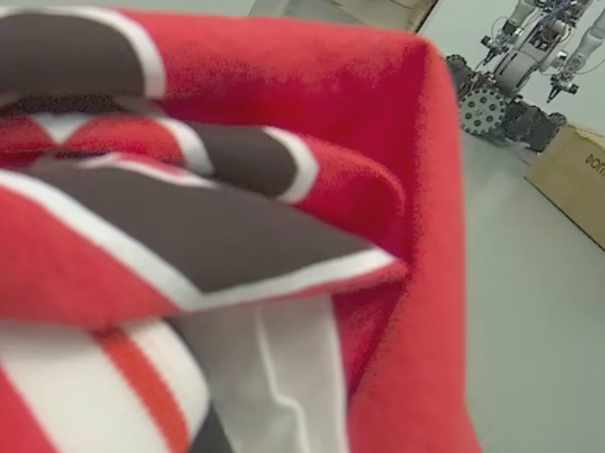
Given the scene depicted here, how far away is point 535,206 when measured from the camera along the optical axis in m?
2.593

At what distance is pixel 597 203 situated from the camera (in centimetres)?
251.8

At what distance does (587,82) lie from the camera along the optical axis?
3144mm

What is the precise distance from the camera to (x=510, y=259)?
2.044 metres

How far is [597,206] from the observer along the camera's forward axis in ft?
8.252

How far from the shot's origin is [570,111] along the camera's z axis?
3179 mm

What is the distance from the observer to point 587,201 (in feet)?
8.358
